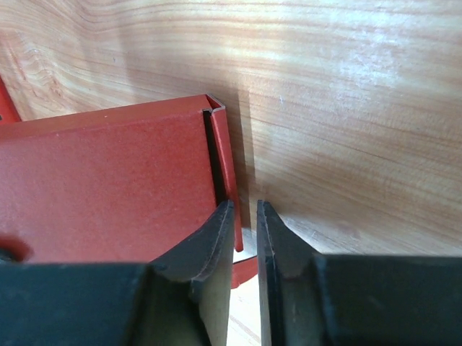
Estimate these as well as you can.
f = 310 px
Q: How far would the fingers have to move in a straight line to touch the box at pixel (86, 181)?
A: Around 65 mm.
